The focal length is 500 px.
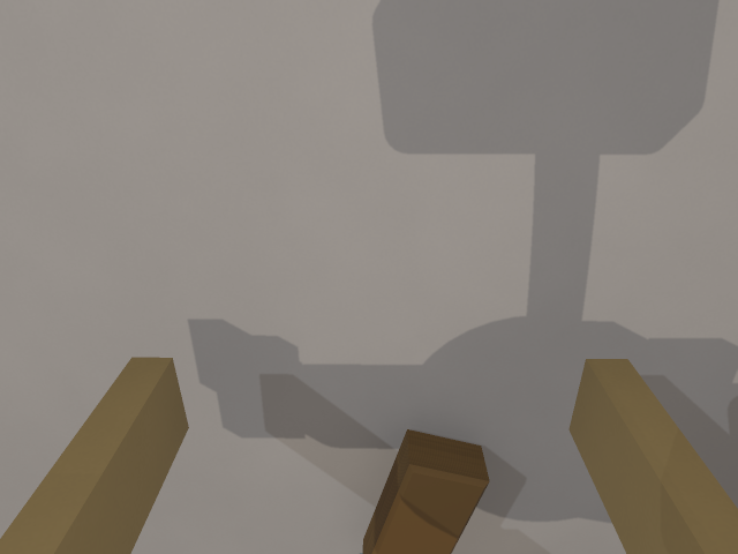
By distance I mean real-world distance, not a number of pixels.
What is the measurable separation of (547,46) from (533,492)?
0.144 metres

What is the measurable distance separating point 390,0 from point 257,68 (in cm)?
3.4

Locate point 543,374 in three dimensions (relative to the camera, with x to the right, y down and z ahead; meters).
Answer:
(0.054, 0.030, 0.153)

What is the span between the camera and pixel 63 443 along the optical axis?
171 millimetres

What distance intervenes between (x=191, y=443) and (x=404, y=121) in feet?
0.416

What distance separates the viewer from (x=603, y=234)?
132 millimetres

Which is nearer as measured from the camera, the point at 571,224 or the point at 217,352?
the point at 571,224

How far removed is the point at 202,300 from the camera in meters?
0.144

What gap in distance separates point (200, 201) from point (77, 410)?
0.089 m

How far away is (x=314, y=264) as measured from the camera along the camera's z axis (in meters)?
0.139

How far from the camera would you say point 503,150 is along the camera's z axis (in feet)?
0.405

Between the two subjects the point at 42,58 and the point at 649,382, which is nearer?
the point at 42,58

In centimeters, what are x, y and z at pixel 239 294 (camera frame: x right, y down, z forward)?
(-3.7, 0.5, 14.3)

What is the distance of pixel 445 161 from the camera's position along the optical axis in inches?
4.91

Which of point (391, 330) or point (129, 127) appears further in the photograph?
point (391, 330)

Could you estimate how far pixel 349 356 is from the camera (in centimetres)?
15.2

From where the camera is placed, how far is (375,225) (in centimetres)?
13.3
